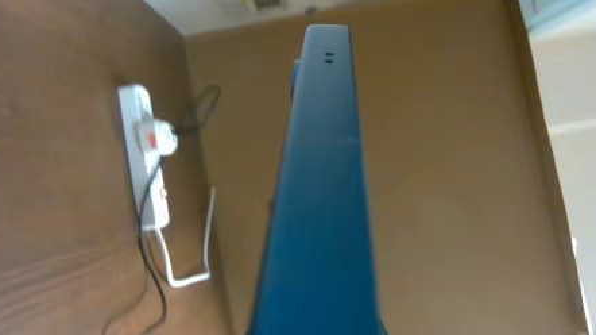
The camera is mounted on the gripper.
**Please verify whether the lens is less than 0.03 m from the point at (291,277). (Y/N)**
N

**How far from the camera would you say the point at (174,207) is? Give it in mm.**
approximately 775 mm

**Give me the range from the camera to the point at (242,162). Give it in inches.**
approximately 40.1 in

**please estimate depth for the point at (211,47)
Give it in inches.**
approximately 40.6 in

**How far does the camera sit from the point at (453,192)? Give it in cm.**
approximately 95.6 cm

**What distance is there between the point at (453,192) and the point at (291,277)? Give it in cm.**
approximately 95.3 cm

